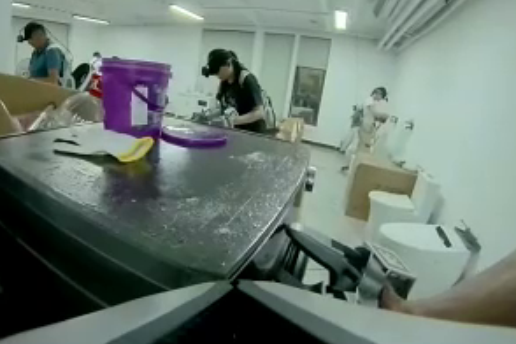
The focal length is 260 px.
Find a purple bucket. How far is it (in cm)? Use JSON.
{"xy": [134, 86], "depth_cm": 52.4}
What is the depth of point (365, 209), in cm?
277.8
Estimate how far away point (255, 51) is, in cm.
471.8
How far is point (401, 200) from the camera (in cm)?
240.8
